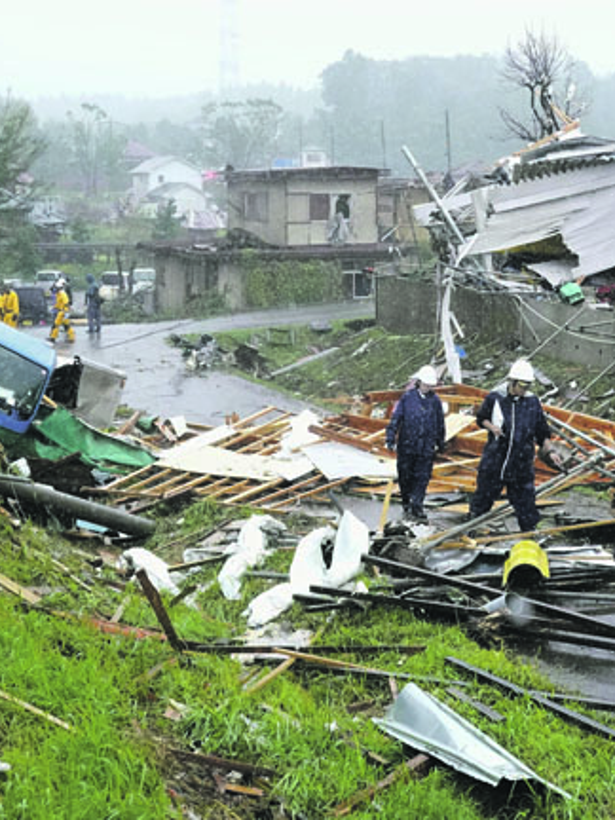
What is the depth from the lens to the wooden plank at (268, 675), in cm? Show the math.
Edge pixels: (246, 693), (295, 659)
Actual size parallel to the image plane ≈ 37.0 cm
Size in the image = √((295 − 246)² + (693 − 659)²) = 60 px
Focal length ≈ 960 px
Depth = focal length × actual size ÷ size in the image = 960 × 37.0 ÷ 60 = 592.0 cm
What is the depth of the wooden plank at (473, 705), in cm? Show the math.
Edge pixels: (448, 687), (503, 722)
Actual size parallel to the image plane ≈ 38.9 cm
Size in the image = √((503 − 448)² + (722 − 687)²) = 65 px
Depth = focal length × actual size ÷ size in the image = 960 × 38.9 ÷ 65 = 574.5 cm
